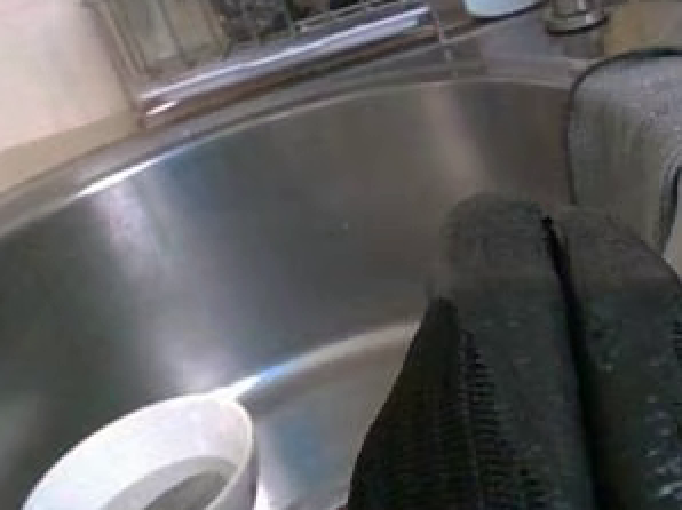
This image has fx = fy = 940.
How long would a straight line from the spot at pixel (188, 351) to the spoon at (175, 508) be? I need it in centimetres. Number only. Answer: 9.4
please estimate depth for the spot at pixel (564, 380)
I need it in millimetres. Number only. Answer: 66
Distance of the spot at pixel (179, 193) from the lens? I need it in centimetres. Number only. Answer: 54.3
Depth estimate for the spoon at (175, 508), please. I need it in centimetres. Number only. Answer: 48.5
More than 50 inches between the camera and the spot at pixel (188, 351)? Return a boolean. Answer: false
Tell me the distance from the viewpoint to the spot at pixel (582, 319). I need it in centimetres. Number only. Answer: 7.1
